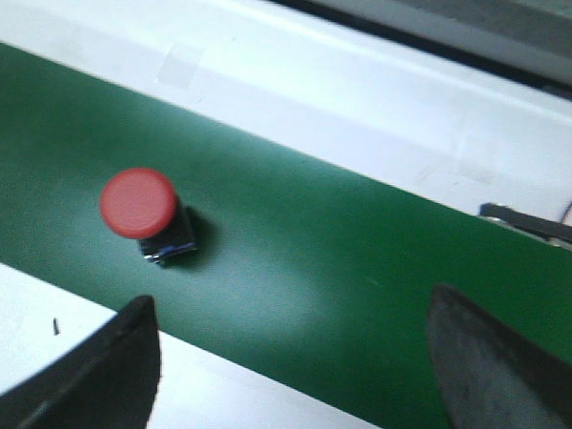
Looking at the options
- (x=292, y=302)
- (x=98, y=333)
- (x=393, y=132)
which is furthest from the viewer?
(x=393, y=132)

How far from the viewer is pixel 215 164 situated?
0.314 m

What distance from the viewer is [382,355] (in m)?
0.286

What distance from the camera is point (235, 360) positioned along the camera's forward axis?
0.283m

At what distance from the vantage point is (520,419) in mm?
74

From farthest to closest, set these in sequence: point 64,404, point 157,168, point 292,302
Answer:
point 157,168, point 292,302, point 64,404

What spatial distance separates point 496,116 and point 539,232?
0.120 m

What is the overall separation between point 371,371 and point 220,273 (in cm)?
10.8

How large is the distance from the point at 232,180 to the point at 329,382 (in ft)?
0.457

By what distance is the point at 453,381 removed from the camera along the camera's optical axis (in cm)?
10.1

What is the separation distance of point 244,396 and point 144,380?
0.848 feet

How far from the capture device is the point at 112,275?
0.295 m

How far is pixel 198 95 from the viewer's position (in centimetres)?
40.7

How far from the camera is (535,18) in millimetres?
340

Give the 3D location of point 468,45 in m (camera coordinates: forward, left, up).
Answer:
(0.406, -0.159, 0.147)

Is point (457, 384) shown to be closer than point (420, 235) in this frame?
Yes

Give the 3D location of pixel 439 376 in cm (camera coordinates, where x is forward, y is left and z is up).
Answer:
(10.9, -3.5, -3.7)

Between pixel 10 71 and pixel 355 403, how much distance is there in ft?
1.058

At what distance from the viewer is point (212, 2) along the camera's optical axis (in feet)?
1.434

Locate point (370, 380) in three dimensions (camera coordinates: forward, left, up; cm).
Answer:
(28.3, -5.0, -9.8)

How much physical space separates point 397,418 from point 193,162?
0.202 metres
